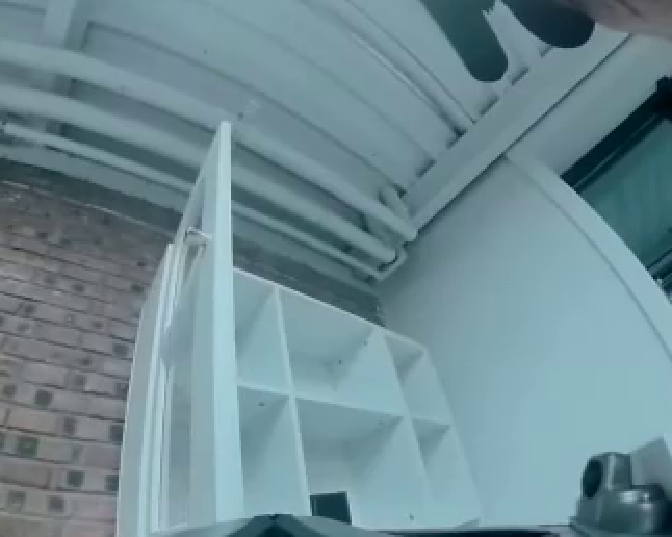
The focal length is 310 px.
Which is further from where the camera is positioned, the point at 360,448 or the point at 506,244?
the point at 506,244

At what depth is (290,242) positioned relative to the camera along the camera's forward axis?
156.8cm

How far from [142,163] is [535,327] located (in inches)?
64.78

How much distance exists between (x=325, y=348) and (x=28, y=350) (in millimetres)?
873

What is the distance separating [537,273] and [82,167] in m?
1.88

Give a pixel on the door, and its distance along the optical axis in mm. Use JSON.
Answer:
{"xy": [198, 356], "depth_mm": 199}

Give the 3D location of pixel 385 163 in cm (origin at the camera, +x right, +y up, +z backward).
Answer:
(27.3, 56.9, -177.4)

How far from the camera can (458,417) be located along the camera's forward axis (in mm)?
1265

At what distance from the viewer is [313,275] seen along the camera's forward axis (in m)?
1.61

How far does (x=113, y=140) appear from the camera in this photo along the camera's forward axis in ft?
3.25

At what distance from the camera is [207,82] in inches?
50.21

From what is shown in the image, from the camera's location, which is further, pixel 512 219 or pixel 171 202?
pixel 512 219

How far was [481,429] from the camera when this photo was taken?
117.2cm

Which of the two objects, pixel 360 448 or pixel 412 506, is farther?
pixel 360 448

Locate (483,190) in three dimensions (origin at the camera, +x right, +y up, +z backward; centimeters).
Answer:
(75.9, 42.2, -166.5)

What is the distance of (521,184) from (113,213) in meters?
1.76

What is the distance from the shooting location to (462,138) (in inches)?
67.72

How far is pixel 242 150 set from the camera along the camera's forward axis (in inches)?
47.90
